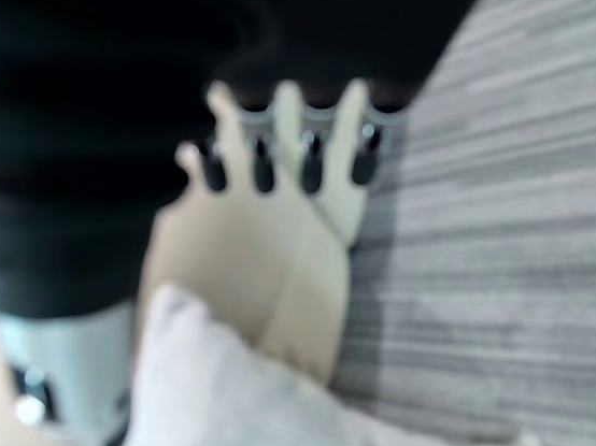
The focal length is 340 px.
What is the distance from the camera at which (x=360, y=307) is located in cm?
56.7

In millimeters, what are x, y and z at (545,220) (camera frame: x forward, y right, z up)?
(482, 347, 2)

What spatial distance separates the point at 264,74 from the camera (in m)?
0.096

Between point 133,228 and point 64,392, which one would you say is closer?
point 133,228

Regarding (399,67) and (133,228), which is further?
(133,228)

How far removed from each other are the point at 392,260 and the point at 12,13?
56.3 centimetres

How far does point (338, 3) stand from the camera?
0.250 ft

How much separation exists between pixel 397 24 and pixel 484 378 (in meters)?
0.464

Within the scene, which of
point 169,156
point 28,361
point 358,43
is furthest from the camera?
point 28,361

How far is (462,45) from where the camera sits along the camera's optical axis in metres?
0.774

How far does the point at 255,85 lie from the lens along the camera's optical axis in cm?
10.4

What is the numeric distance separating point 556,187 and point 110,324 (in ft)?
1.907

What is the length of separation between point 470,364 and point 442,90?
0.554 meters

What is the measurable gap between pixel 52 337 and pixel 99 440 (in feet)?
0.322

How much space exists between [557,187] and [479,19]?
48.7 cm

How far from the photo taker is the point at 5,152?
0.345ft

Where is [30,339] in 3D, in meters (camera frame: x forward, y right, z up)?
(0.164, -0.133, -0.058)

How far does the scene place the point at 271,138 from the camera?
5.61 inches

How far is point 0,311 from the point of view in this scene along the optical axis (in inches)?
6.03

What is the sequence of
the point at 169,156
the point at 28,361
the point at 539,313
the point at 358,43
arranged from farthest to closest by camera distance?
the point at 539,313, the point at 28,361, the point at 169,156, the point at 358,43

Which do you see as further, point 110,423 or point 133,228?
point 110,423

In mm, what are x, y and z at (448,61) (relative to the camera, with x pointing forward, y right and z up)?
(774, 326, 348)

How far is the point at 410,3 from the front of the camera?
7.7cm
